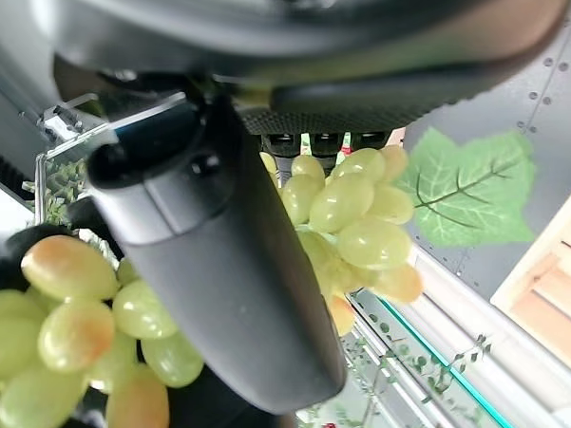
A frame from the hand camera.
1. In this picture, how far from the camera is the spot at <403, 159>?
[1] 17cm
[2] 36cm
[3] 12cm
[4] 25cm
3
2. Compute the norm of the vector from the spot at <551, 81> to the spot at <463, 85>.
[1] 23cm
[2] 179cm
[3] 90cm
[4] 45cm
4
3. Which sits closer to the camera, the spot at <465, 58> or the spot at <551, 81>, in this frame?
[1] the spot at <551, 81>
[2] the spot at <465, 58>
2
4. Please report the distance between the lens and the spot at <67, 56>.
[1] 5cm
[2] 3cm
1
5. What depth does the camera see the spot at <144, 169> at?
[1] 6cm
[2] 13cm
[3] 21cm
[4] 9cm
1
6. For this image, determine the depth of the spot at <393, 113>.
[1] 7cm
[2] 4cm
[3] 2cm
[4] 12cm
1
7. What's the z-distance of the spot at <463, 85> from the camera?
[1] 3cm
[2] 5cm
2
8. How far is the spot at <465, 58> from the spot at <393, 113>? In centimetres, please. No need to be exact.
2cm
